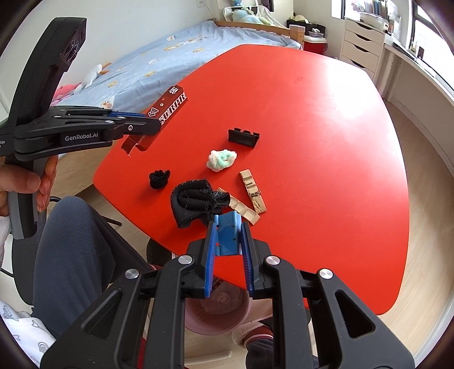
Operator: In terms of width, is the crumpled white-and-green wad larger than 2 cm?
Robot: yes
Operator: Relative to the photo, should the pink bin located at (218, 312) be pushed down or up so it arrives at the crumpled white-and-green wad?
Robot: up
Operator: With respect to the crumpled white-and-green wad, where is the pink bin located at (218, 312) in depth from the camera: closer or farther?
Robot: farther
